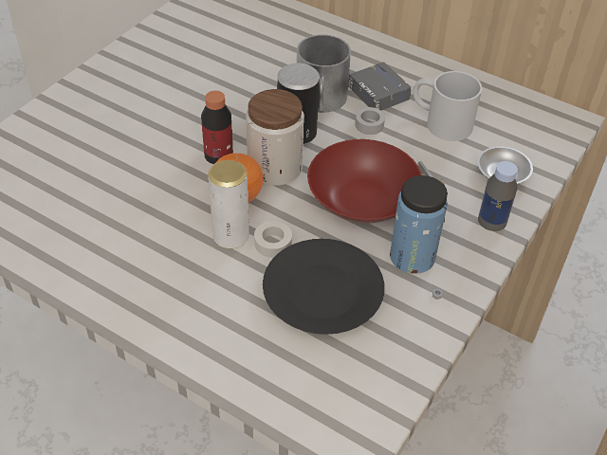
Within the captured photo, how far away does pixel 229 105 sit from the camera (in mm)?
1448

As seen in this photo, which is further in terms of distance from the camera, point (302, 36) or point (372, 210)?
point (302, 36)

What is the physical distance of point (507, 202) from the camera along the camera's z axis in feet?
4.005

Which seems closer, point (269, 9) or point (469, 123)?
point (469, 123)

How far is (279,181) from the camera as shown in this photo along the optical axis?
4.284 ft

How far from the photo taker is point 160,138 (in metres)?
1.386

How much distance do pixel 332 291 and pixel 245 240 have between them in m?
0.152

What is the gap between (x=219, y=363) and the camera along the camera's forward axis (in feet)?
3.592

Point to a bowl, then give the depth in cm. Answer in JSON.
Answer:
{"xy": [360, 179], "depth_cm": 132.7}

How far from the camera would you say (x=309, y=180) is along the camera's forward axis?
4.144 feet

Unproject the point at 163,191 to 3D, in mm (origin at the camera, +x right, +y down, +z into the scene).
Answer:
(-216, -55, 1304)

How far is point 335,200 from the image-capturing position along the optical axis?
4.244 ft

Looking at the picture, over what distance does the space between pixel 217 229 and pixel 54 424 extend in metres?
0.983

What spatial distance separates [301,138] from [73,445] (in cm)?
103.5

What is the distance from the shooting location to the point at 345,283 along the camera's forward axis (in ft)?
3.886

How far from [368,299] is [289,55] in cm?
58.2

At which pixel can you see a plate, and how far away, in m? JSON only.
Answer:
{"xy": [323, 286], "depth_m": 1.180}

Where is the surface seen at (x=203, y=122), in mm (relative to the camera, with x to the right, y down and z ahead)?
(-154, -161, 1296)

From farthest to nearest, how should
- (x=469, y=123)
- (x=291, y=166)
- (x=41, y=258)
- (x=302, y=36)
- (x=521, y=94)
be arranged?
(x=302, y=36), (x=521, y=94), (x=469, y=123), (x=291, y=166), (x=41, y=258)
